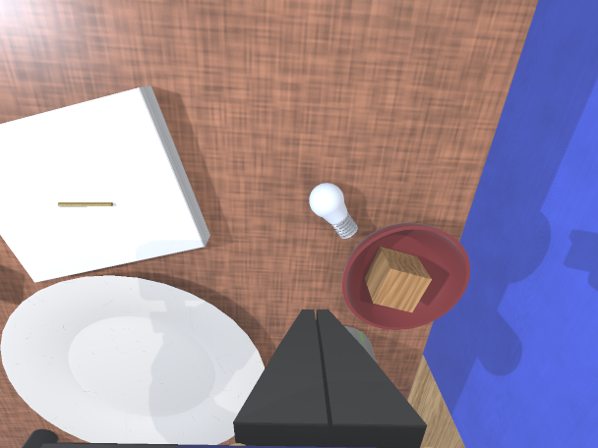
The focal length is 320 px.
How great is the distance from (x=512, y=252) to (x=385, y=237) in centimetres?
35.9

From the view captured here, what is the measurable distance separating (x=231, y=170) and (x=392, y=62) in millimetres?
141

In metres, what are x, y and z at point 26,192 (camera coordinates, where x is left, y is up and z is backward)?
(0.202, 0.024, -0.236)

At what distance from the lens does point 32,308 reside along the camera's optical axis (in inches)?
11.52

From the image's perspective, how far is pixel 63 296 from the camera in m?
0.288

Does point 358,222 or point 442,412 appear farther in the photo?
point 442,412

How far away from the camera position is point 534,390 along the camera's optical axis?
45.9cm

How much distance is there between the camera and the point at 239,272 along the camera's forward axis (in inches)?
11.70

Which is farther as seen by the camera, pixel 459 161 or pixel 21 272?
pixel 21 272

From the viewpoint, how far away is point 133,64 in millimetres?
220

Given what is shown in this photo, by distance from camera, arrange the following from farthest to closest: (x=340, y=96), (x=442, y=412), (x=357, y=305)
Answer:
(x=442, y=412) → (x=357, y=305) → (x=340, y=96)

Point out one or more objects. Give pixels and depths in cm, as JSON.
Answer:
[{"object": "cylinder", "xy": [35, 443], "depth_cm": 37.8}, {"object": "bowl", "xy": [434, 257], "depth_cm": 28.4}, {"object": "box", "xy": [89, 168], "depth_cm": 23.0}, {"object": "block", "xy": [396, 280], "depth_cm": 25.3}, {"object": "plate", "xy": [130, 362], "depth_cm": 34.0}, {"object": "bulb", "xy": [332, 208], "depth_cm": 24.1}]

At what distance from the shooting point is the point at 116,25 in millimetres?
209

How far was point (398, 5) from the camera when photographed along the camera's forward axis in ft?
0.683

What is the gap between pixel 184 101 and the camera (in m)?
0.231

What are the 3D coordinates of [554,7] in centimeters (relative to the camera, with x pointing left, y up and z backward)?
(-36.3, 30.8, -45.8)

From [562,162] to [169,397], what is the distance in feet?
1.890

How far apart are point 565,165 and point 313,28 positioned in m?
0.408
